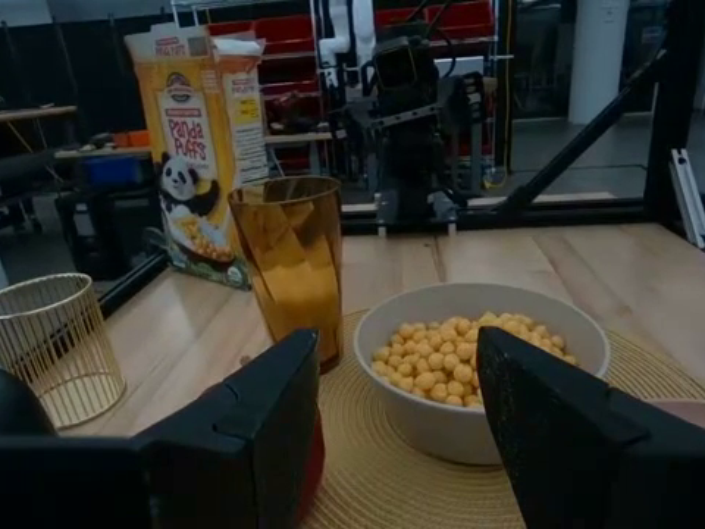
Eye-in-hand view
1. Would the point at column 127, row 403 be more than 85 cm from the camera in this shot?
No.
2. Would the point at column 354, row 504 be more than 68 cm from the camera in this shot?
No.
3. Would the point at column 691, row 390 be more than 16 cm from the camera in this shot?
Yes.
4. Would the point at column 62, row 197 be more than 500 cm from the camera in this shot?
No.
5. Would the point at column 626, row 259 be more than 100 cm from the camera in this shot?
No.
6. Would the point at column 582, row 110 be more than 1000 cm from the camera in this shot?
No.
